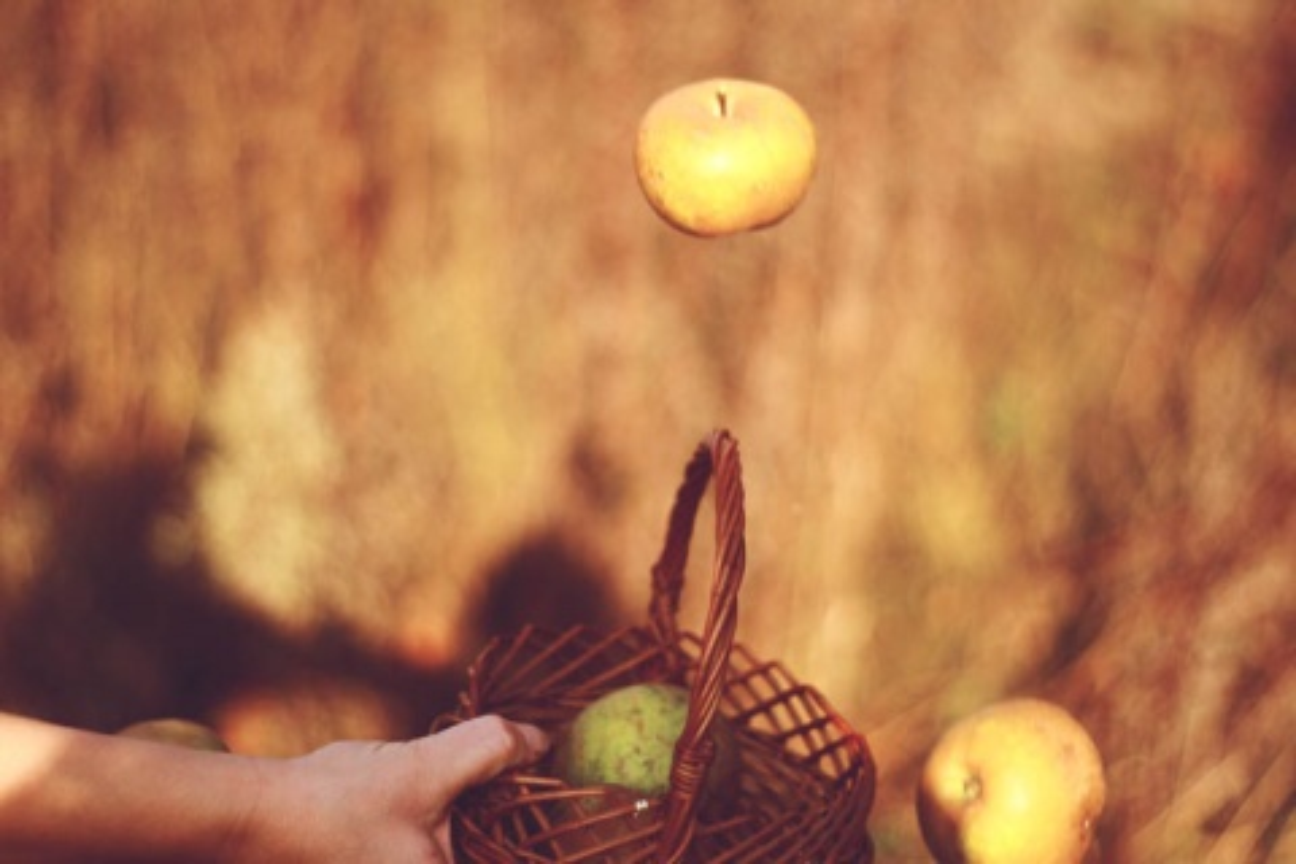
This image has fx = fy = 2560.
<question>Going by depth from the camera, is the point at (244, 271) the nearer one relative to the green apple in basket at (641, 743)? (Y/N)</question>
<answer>N.</answer>
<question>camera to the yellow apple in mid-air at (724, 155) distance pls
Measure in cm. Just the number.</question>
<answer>105.3</answer>
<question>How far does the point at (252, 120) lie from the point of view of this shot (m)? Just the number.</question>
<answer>1.215</answer>
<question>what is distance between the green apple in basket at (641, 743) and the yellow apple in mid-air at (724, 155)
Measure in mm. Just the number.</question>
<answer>242</answer>
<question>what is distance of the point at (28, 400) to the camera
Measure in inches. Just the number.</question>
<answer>48.3</answer>
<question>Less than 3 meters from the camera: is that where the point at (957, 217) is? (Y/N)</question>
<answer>Y.</answer>
